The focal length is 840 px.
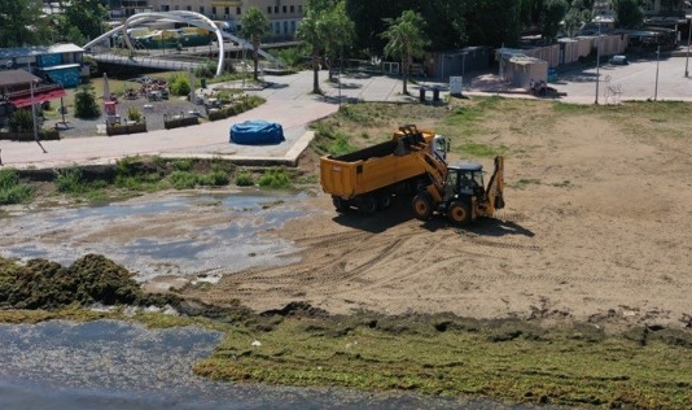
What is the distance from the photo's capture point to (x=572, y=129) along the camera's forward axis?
141 feet

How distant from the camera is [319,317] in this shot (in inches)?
809

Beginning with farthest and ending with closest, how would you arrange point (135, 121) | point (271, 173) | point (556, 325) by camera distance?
point (135, 121) > point (271, 173) > point (556, 325)

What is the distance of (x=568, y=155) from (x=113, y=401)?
25287 mm

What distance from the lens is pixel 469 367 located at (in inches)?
697

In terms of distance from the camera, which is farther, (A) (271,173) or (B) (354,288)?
(A) (271,173)

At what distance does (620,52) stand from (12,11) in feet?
176

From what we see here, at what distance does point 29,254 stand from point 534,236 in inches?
600

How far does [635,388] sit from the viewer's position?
16.7 m

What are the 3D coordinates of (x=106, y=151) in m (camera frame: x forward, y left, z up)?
(36.90, 10.40, 2.34)

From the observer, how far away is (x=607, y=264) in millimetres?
23133

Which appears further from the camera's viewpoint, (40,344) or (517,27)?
(517,27)

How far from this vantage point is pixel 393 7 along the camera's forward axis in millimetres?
64300

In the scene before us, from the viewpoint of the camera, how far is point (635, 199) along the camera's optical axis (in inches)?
1163

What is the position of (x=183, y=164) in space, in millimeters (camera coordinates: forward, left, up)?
(34723, 6670, 1679)

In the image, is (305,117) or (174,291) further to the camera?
(305,117)

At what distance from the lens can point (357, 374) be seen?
58.1 feet

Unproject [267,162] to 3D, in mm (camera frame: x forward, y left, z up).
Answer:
(34955, 3245, 1749)

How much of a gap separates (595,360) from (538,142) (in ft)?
76.1

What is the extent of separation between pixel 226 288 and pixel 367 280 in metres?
3.76

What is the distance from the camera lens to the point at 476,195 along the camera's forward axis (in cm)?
2627

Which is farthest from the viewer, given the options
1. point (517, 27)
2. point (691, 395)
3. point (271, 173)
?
point (517, 27)

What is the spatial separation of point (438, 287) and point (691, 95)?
3873cm
